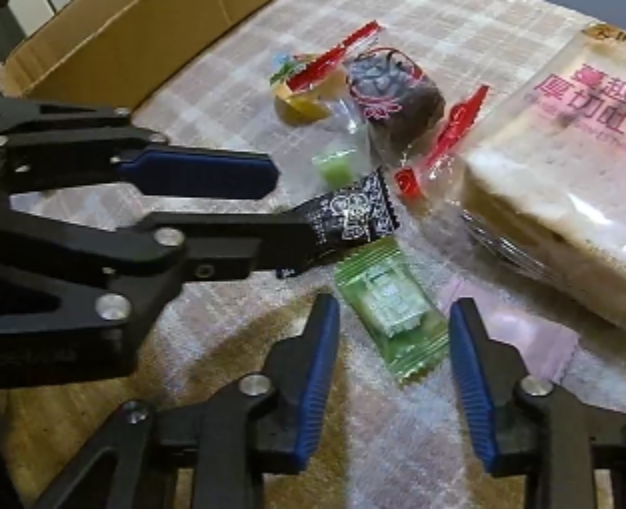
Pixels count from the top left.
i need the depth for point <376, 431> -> approximately 11.8 cm
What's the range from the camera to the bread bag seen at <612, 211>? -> approximately 9.4 cm
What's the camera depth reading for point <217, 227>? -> approximately 11.2 cm
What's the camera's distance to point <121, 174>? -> approximately 12.7 cm
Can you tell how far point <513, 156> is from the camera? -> approximately 11.4 cm
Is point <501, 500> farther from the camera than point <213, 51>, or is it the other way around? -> point <213, 51>
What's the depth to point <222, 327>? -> approximately 15.0 cm
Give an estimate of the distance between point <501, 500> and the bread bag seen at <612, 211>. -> approximately 9.3 cm
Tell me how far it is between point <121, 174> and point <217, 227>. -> approximately 4.6 cm
